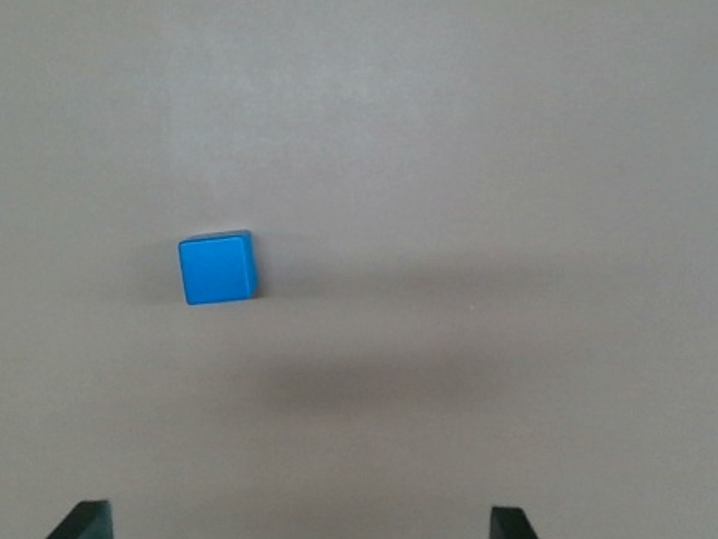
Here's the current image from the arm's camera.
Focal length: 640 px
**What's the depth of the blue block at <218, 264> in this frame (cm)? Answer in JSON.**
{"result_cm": 48.9}

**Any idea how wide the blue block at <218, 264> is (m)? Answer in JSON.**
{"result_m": 0.054}

